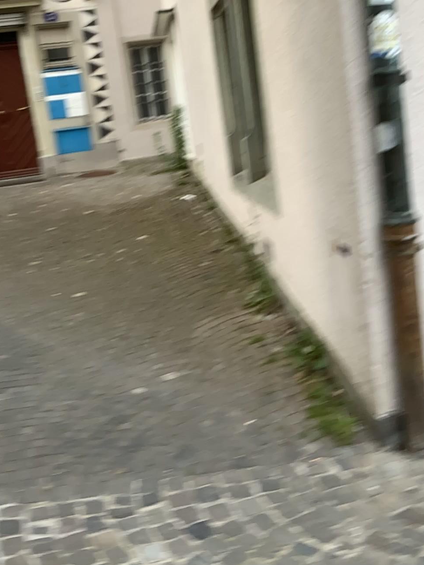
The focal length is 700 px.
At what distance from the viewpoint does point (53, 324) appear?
15.6 feet

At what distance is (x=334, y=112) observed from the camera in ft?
9.15

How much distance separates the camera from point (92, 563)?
2.26 m

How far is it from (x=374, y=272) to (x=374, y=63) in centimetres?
79

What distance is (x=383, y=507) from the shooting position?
244 centimetres

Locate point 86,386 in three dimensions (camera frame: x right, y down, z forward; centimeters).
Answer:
(-65, 53, 366)

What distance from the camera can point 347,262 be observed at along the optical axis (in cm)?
297

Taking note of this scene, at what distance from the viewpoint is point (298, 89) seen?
3290 millimetres

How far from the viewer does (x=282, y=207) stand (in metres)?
4.26

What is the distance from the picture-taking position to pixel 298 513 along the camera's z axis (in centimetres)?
245

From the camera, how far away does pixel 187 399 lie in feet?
11.2

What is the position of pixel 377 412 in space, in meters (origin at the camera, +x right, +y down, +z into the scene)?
(0.67, 0.53, 2.90)

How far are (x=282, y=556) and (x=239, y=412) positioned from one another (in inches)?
40.8

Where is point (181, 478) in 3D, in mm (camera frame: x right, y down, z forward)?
(-117, 736, 2712)

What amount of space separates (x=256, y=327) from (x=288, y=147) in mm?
1133
